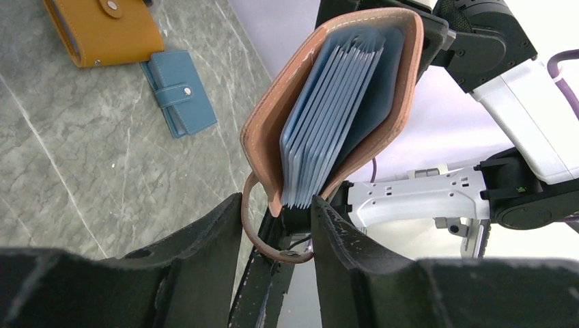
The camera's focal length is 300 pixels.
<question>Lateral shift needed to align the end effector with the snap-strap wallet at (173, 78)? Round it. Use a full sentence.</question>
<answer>The side-to-side move that centers the gripper on the snap-strap wallet at (173, 78) is 14 centimeters left.</answer>
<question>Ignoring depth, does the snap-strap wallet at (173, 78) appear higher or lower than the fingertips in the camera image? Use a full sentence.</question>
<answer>The snap-strap wallet at (173, 78) is higher in the camera image.</answer>
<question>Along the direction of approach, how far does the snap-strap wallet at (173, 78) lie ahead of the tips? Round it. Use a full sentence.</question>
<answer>The remaining forward travel before the fingers are even with the snap-strap wallet at (173, 78) is 23 centimeters.</answer>
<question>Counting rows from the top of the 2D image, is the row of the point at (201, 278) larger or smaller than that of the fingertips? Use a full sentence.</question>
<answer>The row number is larger for the point at (201, 278).</answer>
